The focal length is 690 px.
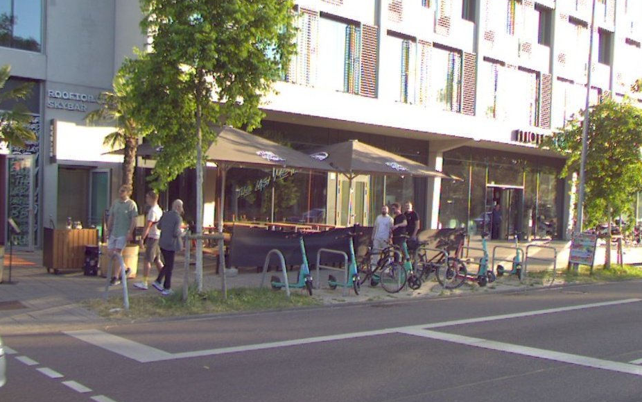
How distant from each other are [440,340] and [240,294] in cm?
451

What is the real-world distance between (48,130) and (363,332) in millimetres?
12322

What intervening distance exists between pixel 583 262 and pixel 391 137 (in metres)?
9.82

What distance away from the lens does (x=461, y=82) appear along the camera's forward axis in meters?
27.6

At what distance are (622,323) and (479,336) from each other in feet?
9.37

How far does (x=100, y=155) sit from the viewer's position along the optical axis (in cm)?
1927

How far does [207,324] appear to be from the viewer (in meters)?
9.86

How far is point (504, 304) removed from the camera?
1312 cm

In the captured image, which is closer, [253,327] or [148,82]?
[253,327]

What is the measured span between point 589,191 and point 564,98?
12.4m

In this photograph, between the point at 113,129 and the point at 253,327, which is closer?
the point at 253,327

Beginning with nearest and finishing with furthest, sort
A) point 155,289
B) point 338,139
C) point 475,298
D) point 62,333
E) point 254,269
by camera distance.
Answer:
point 62,333 < point 155,289 < point 475,298 < point 254,269 < point 338,139

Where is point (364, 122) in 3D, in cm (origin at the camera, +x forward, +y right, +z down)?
(2476, 150, -266)

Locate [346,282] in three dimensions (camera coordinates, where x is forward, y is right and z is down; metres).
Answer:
(13.75, 0.49, 1.57)

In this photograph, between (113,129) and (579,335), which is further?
(113,129)

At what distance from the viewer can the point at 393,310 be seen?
38.8 ft

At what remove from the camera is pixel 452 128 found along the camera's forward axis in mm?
26939

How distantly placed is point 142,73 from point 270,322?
17.0ft

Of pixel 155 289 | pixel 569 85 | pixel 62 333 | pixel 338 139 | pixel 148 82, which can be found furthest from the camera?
pixel 569 85

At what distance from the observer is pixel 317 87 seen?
22.1m

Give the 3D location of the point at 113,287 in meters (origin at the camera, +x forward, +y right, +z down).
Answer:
(12.55, -3.89, 1.56)

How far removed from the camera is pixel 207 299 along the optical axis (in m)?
11.5

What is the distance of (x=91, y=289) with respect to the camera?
12.2 m
